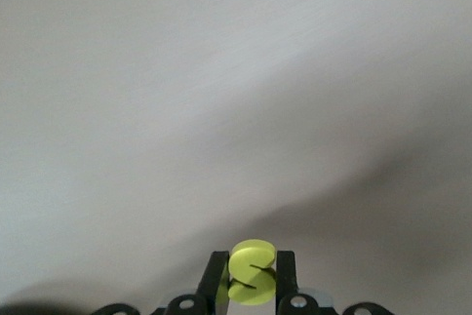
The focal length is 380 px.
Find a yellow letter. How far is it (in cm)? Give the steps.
Location: (251, 273)
Opposite edges: (251, 305), (253, 239)
Apparent size = sqrt((253 - 251)^2 + (305 - 239)^2) = 66 px
Physical size ≈ 2.6 cm
Distance from the camera = focal length * physical size / apparent size = 380 * 2.6 / 66 = 15.0 cm
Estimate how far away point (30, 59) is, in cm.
21.5
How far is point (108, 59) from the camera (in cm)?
21.1
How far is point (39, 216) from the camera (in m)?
0.227
